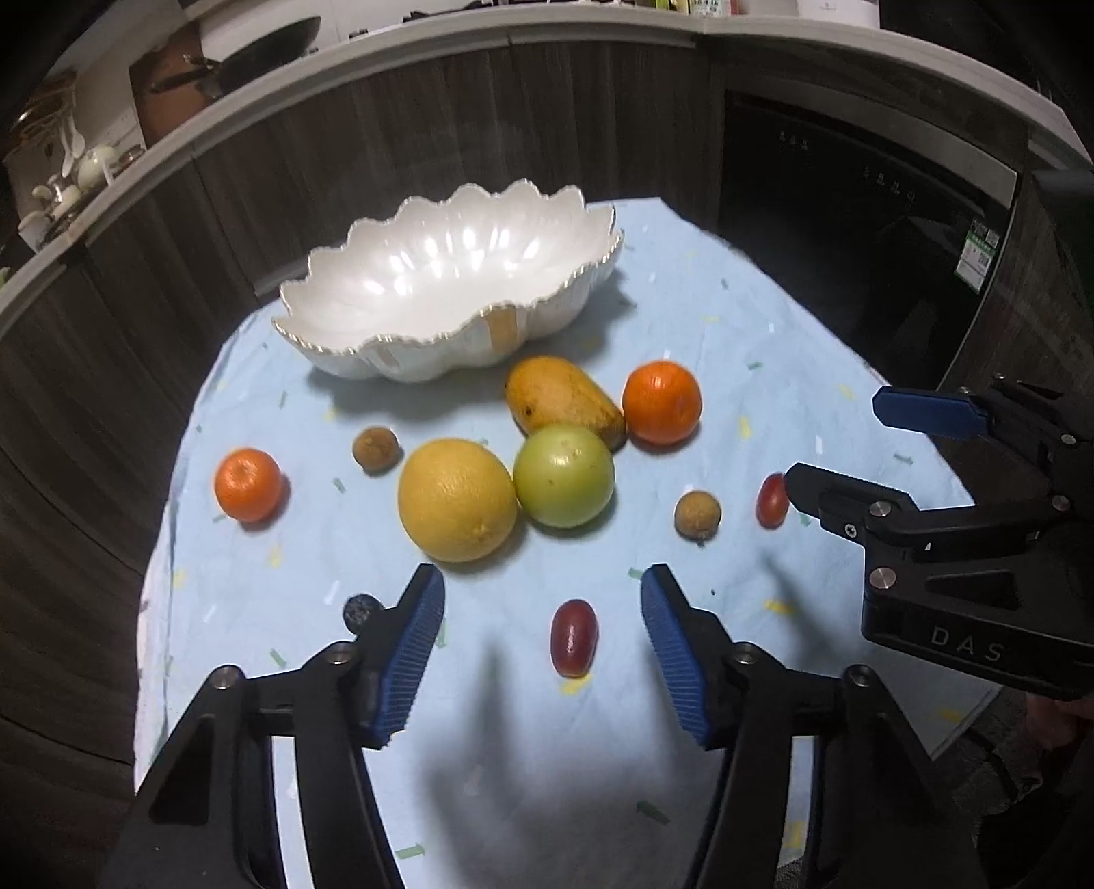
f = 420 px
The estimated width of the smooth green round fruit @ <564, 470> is 1.8 inches.
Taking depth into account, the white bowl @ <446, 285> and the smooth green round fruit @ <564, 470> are 10.6 inches apart.
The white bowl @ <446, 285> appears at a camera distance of 14.2 inches.
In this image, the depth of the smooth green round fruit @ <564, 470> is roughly 7.0 inches.
